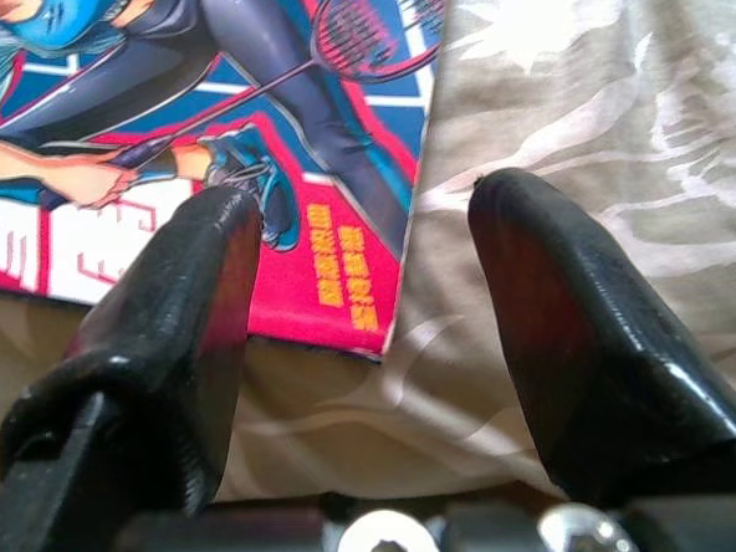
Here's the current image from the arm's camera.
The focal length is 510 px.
1. Based on this photo, what's the distance between the spot at pixel 337,417 and the spot at pixel 208,470? (Unit: centimetres) Just the number.
8
2. The spot at pixel 8,479 from the spot at pixel 446,192, distance? (Unit: centimetres) Just the number.
12
3. What depth does the camera see the spot at pixel 495,82 at? (Unit: centimetres) Just the number.
16
4. Pick the farther one: the spot at pixel 8,479 or the spot at pixel 512,44.
spot at pixel 512,44
5. In terms of distance from the camera, by what margin does the spot at pixel 466,335 exceed the spot at pixel 208,470? (Unit: centimetres) Just the number.
8
6. Checking: how far is the spot at pixel 337,417 from my camera right now? (Unit: centimetres) Just the number.
15
7. Camera distance of the spot at pixel 446,192? (Unit: centimetres) Just the number.
15
